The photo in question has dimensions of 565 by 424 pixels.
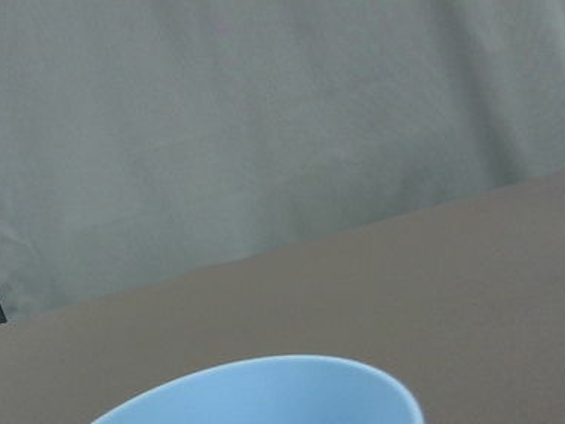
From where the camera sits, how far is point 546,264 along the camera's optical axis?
401 millimetres

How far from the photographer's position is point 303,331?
0.40 meters

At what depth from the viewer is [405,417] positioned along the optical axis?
0.496ft

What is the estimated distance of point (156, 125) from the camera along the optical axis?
1134mm

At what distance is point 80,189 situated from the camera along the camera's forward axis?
1137 mm

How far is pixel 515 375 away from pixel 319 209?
892 millimetres

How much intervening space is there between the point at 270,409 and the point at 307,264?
34.7cm

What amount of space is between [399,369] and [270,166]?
0.86 meters

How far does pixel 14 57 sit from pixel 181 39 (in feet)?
0.88

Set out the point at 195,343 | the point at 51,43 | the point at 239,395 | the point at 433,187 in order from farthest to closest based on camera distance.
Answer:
the point at 433,187 → the point at 51,43 → the point at 195,343 → the point at 239,395

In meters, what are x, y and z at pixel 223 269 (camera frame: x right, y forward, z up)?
(-0.049, 0.565, -0.047)

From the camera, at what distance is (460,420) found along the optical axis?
267 millimetres

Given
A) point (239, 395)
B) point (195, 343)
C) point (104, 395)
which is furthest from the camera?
point (195, 343)

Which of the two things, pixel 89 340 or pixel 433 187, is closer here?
pixel 89 340

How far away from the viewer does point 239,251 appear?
1.18 metres

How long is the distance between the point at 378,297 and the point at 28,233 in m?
0.87

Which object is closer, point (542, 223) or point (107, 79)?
point (542, 223)

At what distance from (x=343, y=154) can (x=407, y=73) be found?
0.16 meters

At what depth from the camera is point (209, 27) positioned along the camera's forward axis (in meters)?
1.12

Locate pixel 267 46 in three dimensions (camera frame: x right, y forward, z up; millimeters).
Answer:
(-25, 1137, 266)

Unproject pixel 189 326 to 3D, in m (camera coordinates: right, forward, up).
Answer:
(-0.062, 0.448, -0.076)

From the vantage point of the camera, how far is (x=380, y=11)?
44.79 inches

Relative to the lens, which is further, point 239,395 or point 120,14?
point 120,14
